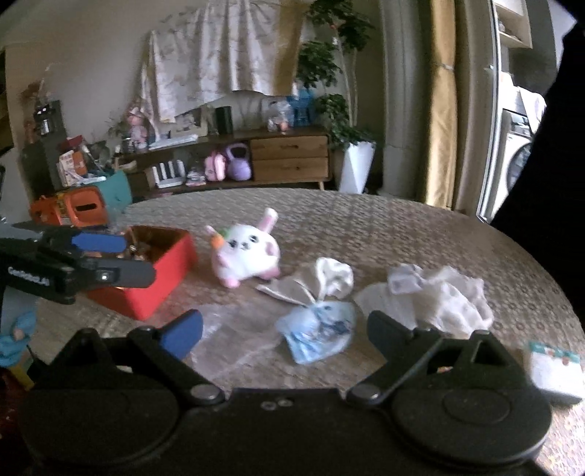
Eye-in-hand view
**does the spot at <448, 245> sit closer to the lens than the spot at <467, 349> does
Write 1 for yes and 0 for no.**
0

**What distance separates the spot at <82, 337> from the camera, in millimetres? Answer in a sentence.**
The distance between the lens and the spot at <82, 337> is 72 mm.

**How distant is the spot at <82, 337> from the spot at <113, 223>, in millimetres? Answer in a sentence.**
A straight line from the spot at <113, 223> to the spot at <82, 337> would be 709 mm long.

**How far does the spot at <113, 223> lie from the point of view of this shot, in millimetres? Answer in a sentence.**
Measured from the camera, the spot at <113, 223> is 641 mm away.

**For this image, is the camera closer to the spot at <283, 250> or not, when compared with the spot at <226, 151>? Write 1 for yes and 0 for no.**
1

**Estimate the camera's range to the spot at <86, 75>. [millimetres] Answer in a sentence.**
The range from the camera to the spot at <86, 75> is 1608 mm.

